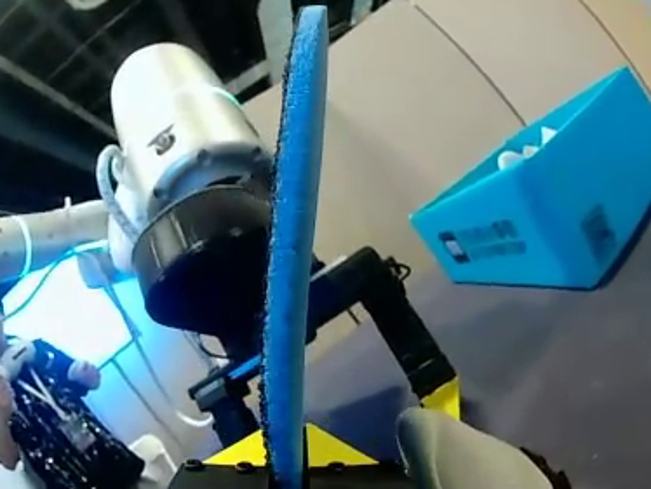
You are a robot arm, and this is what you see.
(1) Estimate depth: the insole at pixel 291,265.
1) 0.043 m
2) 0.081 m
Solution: 2
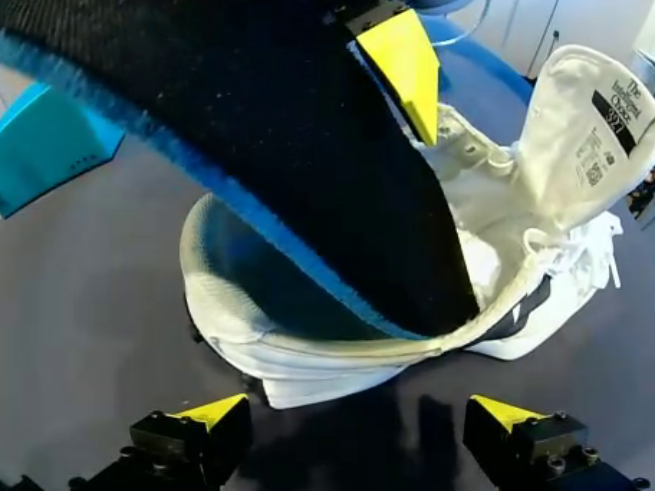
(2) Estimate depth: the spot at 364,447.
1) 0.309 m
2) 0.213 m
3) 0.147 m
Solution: 3
